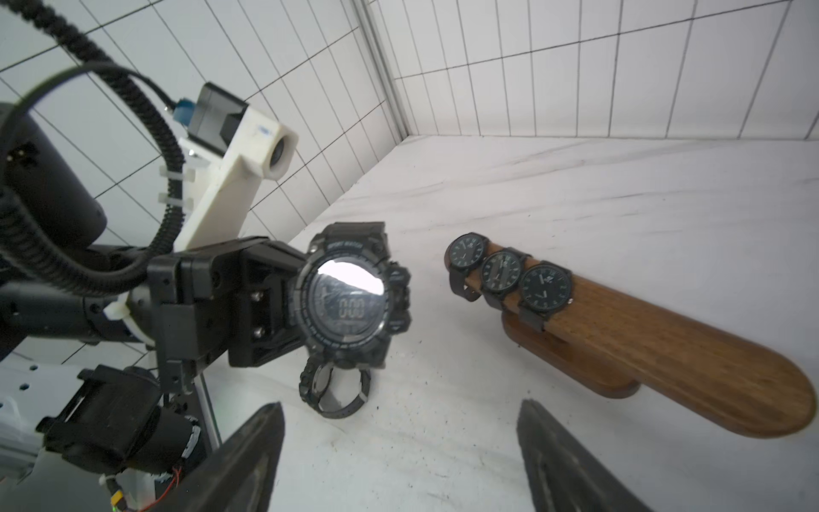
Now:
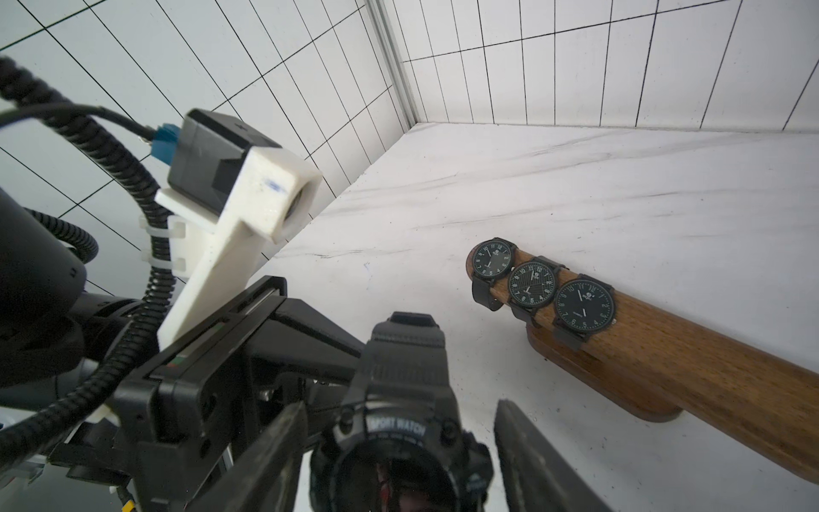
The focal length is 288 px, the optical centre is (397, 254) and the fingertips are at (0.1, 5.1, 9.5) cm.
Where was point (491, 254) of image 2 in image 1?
[466, 247]
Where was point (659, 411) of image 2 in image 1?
[618, 386]
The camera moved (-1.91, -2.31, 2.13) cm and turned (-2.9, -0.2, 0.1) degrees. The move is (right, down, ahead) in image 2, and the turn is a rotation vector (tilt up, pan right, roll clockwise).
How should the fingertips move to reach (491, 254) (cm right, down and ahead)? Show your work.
In image 1: (466, 247)
Lens distortion: small
Without the rotation = (466, 247) rotated by (2.9, 0.2, -0.1) degrees = (467, 232)
Parallax in x = 467 − 491 = -24 px
Pixels from centre = 467 − 397 = 70 px
Depth = (focal length × move right − pixels from centre × move ahead) / parallax = (288 × (-1.91) − 70 × 2.13) / (-24) = (-550.08 − 149.1) / (-24) = -699.18 / (-24) = 29.1 cm
Right of the camera = (x − centre x) × depth / focal length = (491 − 397) × 29.1 / 288 = 9.5 cm
Down from the camera = (y − centre y) × depth / focal length = (254 − 254) × 29.1 / 288 = 0.0 cm
Offset = (right, down, depth) − fingertips = (9.5, 0.0, 29.1) − (0.1, 5.1, 9.5) = (9.4, -5.1, 19.6) cm
Would closing now pinch that exact spot? no
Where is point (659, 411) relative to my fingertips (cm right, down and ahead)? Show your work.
In image 1: (618, 386)
Lens distortion: small
Without the rotation = (618, 386) rotated by (2.9, 0.2, -0.1) degrees = (615, 369)
Parallax in x = 615 − 659 = -44 px
Pixels from centre = 615 − 397 = 218 px
Depth = (focal length × move right − pixels from centre × move ahead) / parallax = (288 × (-1.91) − 218 × 2.13) / (-44) = (-550.08 − 464.34) / (-44) = -1014.42 / (-44) = 23.1 cm
Right of the camera ≈ 21.2 cm
Down from the camera ≈ 11.8 cm
Offset = (right, down, depth) − fingertips = (21.2, 11.8, 23.1) − (0.1, 5.1, 9.5) = (21.1, 6.7, 13.6) cm
Would closing now pinch that exact spot? no
